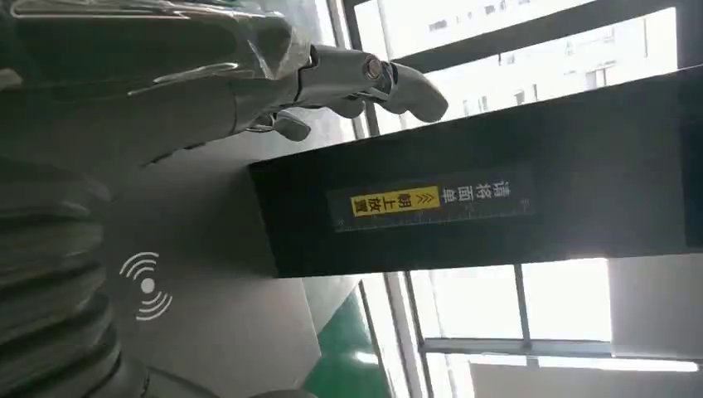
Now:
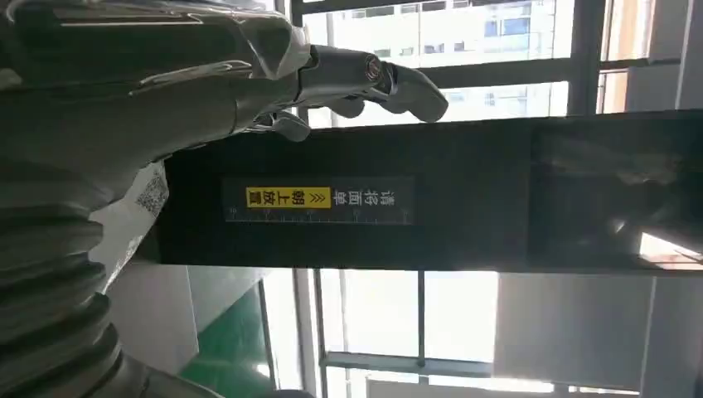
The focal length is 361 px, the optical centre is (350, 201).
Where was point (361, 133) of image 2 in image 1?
[461, 123]
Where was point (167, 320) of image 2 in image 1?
[291, 329]
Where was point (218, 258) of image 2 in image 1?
[331, 267]
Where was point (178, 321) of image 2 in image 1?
[300, 328]
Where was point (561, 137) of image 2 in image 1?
out of view
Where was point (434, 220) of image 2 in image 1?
[559, 207]
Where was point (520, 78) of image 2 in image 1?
[606, 20]
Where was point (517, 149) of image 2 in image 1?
[657, 113]
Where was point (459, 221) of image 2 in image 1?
[590, 204]
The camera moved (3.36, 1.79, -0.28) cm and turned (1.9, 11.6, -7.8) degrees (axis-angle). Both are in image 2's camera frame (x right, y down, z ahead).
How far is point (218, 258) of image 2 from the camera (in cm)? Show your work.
Match in image 1: (331, 267)
Lens distortion: small
Corrected for the turn = (331, 267) rotated by (-1.9, -11.6, 7.8) degrees = (246, 274)
Parallax in x = 246 - 218 = 28 px
Pixels from centre = 246 - 350 = -104 px
Depth = (focal length * move right - pixels from centre * move ahead) / parallax = (361 * 3.36 - (-104) * (-0.28)) / 28 = (1212.96 - 29.12) / 28 = 1183.84 / 28 = 42.3 cm
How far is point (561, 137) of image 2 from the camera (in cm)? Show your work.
Match in image 1: out of view, so can't triangulate
Depth by eye ≈ 32.0 cm
